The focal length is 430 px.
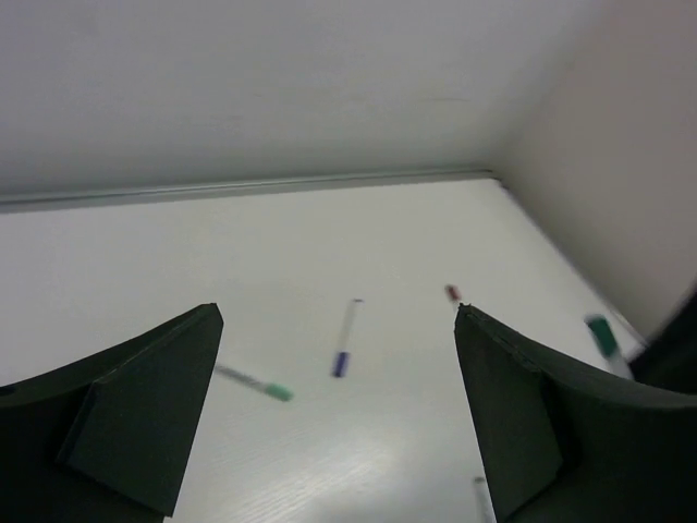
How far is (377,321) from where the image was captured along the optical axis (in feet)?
1.982

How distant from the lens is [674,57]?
0.765 meters

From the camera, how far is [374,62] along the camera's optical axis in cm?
67.9

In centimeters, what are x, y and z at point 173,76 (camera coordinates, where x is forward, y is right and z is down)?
(54.4, -23.0, -23.8)

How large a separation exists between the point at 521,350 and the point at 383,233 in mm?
640

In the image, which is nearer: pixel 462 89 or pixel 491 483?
pixel 491 483

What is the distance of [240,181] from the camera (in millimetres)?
722

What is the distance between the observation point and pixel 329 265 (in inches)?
25.20

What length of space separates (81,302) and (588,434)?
524 mm

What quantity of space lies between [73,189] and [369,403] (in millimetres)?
499

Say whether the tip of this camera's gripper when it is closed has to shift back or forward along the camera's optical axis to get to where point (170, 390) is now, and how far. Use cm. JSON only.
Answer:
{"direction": "back", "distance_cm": 3.9}

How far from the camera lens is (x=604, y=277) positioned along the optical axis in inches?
37.14

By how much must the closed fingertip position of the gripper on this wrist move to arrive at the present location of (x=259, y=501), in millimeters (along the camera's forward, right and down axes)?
(259, -83, 213)

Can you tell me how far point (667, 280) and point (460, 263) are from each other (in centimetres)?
44.8

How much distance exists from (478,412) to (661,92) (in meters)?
0.933

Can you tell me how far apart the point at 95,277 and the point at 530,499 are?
1.726 feet

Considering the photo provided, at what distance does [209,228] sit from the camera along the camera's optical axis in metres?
0.600

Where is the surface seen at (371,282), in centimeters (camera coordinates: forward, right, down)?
(65.0, 2.9, 3.2)

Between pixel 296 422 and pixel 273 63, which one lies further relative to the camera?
pixel 273 63

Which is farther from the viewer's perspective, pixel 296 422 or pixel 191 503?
pixel 296 422

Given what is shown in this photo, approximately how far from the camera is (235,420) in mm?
449

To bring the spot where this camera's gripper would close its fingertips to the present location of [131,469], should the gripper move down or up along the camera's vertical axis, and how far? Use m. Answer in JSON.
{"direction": "down", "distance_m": 0.026}

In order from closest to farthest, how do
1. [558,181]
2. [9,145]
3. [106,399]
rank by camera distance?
[106,399], [9,145], [558,181]

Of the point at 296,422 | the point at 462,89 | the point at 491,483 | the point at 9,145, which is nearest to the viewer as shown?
the point at 491,483

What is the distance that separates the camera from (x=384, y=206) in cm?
78.5

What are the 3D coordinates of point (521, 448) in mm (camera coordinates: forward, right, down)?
(91, 36, 40)

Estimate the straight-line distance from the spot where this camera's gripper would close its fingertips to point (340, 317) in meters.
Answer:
0.440
